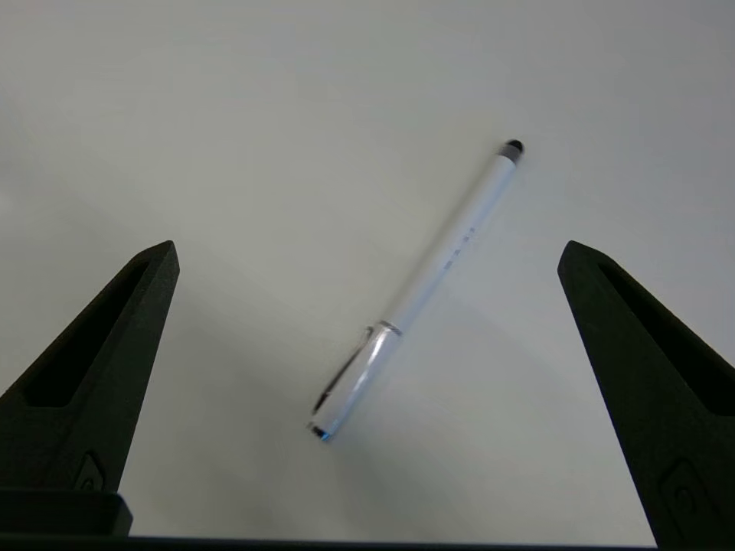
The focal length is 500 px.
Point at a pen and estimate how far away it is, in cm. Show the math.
Pixel: (419, 295)
Endpoints: (314, 433), (521, 143)
Span in pixels = √((521 − 314)² + (433 − 143)²) = 356 px
Real span ≈ 15.7 cm
Depth = focal length × real span / span in pixels = 500 × 15.7 / 356 = 22.1 cm
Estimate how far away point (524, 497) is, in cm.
18.4
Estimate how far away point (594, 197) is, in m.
0.218
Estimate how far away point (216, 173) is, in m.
0.219
